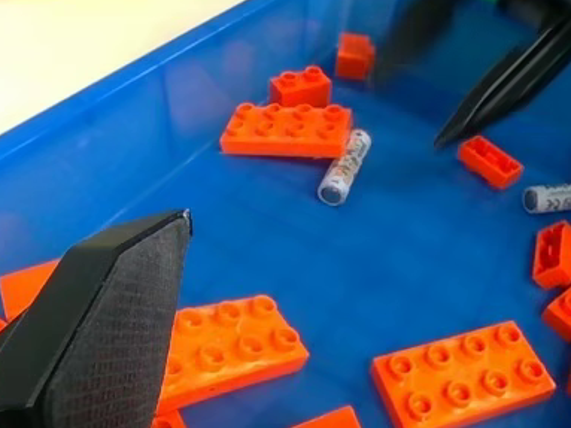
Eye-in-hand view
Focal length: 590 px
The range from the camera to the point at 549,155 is 313 mm.
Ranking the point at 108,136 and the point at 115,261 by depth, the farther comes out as the point at 108,136.
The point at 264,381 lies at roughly 207 mm from the camera.
